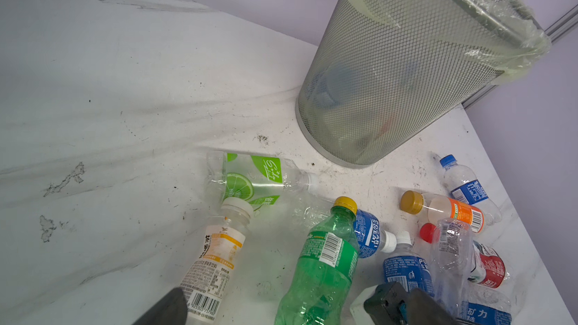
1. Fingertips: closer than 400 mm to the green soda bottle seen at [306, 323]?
yes
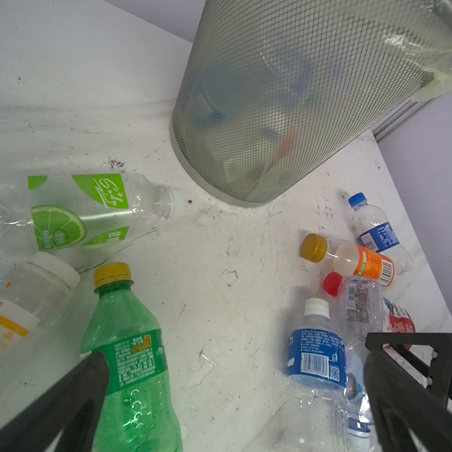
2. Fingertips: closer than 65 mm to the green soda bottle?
no
